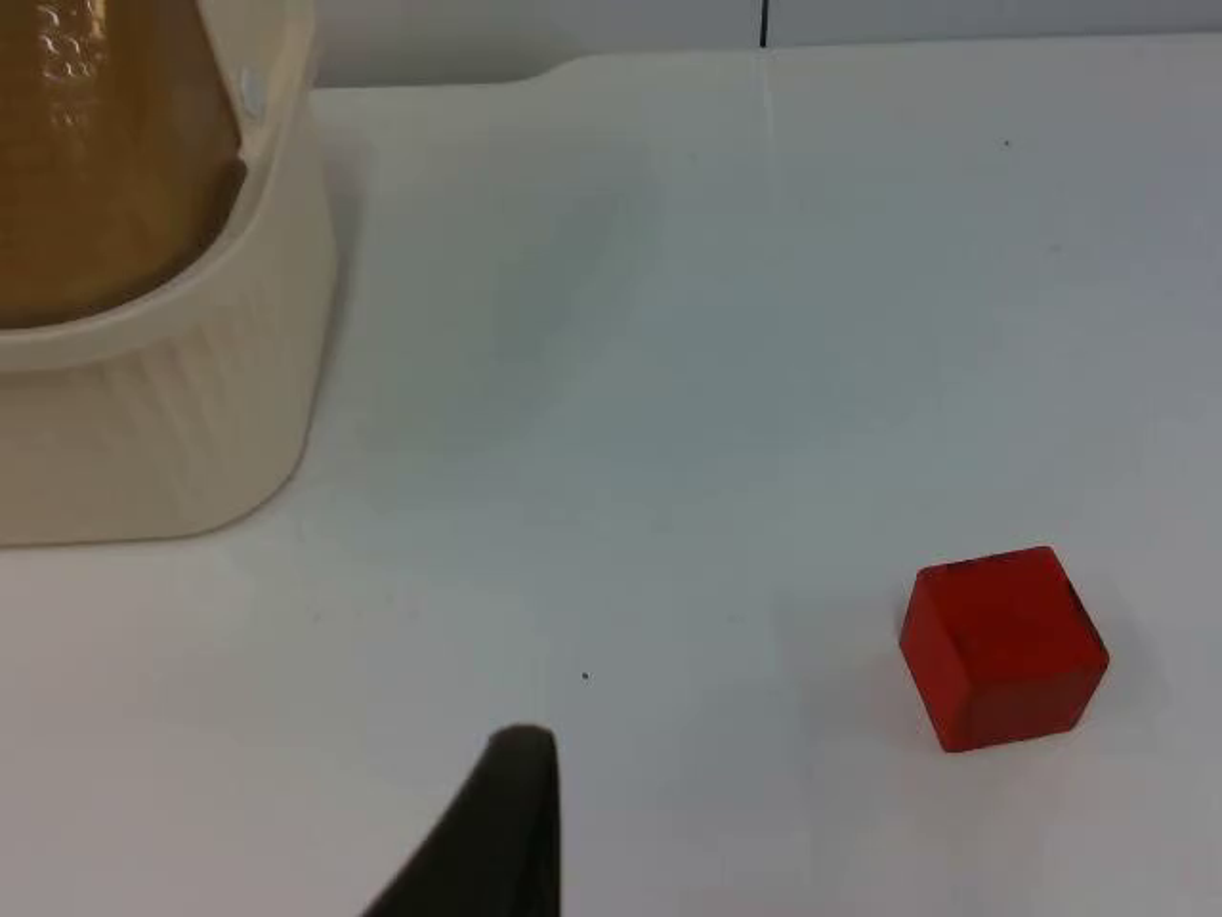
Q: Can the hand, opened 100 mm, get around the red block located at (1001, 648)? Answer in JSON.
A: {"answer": true}
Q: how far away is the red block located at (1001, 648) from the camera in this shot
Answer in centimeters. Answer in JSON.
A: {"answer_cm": 37}
